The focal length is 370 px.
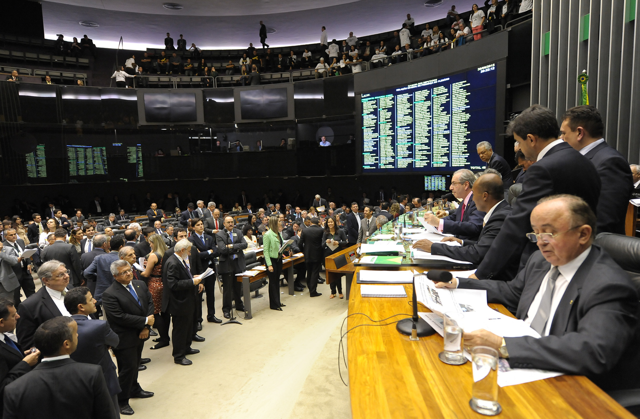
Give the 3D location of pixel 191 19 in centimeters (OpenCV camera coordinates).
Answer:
(-685, -1016, 1977)

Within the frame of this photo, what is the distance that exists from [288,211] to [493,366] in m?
12.3

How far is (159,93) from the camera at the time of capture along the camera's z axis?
53.8 feet

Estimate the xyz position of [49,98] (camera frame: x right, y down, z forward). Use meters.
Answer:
(-10.83, -4.43, 14.84)

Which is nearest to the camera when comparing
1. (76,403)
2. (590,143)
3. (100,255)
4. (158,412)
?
(76,403)

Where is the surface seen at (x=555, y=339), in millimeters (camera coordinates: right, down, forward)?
(800, 443, 1261)

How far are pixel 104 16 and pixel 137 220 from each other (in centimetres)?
1260

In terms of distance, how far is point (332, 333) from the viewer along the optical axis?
482cm

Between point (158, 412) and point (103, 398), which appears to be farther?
point (158, 412)

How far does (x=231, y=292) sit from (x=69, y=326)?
14.4 ft

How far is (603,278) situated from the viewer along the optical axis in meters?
1.33

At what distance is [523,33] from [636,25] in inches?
129

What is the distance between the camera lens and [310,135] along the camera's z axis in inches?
660

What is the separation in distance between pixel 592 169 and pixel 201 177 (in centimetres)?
1647

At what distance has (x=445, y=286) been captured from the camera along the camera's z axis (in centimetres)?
184

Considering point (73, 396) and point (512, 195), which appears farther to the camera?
point (512, 195)

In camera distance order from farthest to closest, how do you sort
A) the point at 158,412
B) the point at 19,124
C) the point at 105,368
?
the point at 19,124
the point at 158,412
the point at 105,368

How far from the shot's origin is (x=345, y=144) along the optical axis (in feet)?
47.8

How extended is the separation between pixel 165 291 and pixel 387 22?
58.8 feet

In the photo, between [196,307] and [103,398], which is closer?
[103,398]

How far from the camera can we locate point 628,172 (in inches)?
94.6

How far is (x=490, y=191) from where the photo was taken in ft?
8.20

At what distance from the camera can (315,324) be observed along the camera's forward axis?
6.09 meters
